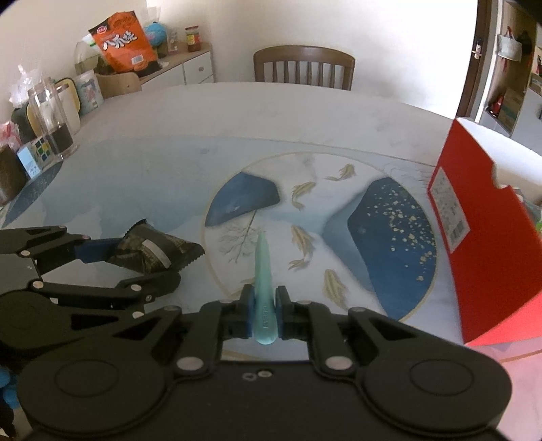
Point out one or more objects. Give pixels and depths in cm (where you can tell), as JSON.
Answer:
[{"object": "glass pitcher", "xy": [51, 118]}, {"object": "packet", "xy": [155, 249], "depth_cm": 16.9}, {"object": "orange snack bag", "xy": [123, 42], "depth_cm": 52.8}, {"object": "wooden chair", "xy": [305, 55], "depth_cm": 91.0}]

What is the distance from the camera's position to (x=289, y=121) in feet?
1.315

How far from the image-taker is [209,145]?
1.168ft

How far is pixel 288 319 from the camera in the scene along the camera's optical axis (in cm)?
9.4

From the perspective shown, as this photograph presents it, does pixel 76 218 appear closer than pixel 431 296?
No

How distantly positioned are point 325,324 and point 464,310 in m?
0.185

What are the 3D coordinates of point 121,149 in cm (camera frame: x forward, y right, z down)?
(37.5, -25.2, -14.5)

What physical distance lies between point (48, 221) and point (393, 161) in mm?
512

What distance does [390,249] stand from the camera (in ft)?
0.736

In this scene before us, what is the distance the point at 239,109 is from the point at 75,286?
435 mm

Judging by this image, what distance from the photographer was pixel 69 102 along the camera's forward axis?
1.356 ft

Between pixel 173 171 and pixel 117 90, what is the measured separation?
611 millimetres

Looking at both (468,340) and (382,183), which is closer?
(468,340)

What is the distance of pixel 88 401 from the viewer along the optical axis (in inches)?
1.35

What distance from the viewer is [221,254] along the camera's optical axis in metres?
0.226

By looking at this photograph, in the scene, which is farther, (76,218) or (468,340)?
(76,218)

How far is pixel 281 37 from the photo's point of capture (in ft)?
3.019

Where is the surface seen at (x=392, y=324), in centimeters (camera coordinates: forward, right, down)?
(7.5, 4.4, 3.1)
